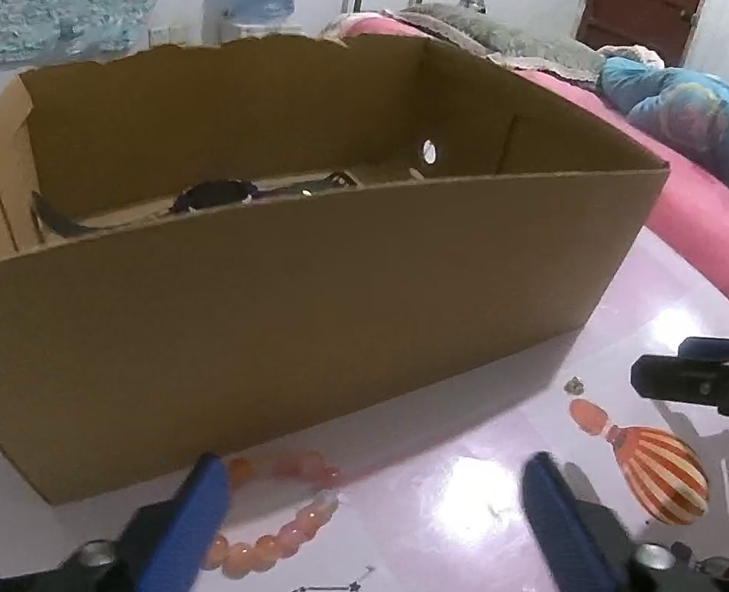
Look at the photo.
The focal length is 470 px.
Give me the depth of the open brown cardboard box seen at column 276, row 319. Answer in mm. Don't use digits.
one hundred thirty-three millimetres
Is the glossy pink patterned table seen at column 522, row 365 more distant from the camera than 110 millimetres? (yes/no)
yes
What distance is the surface at column 11, row 117 from the camera at in mm? Don't use digits.
one hundred eighty millimetres
